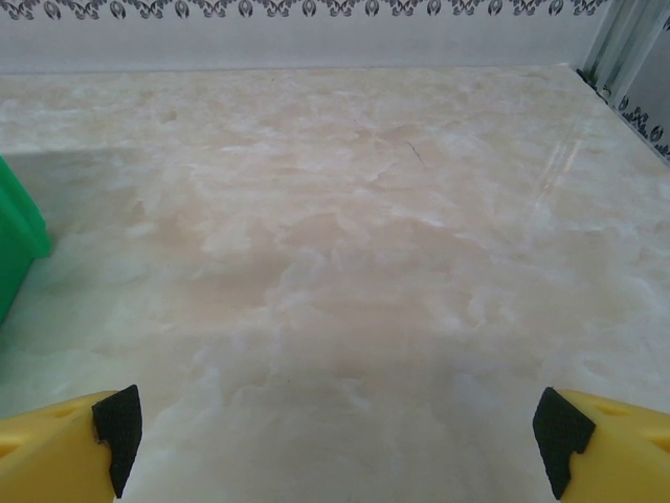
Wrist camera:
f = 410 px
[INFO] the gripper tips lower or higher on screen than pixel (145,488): higher
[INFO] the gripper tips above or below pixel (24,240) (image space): below
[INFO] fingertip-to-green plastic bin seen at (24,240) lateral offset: left by 161 mm
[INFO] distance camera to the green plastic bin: 211 mm
